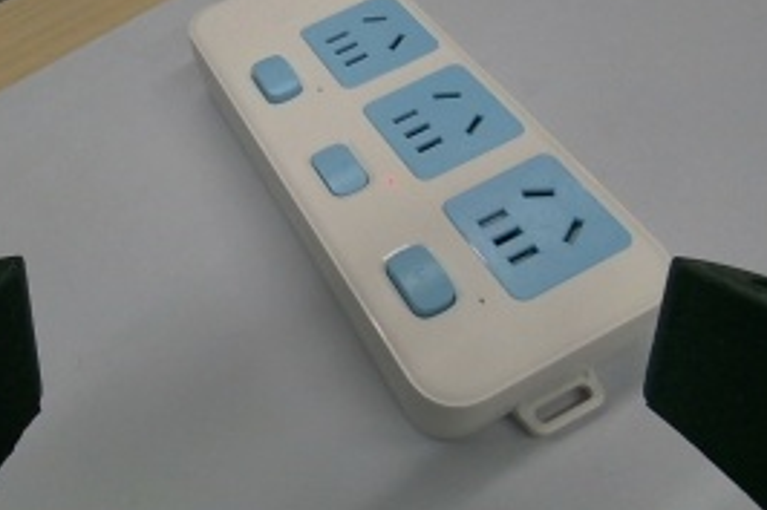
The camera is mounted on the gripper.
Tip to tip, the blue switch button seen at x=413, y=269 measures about 1.8 cm.
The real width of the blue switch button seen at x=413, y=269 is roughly 1.1 cm.
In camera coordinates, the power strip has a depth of 15.4 cm.
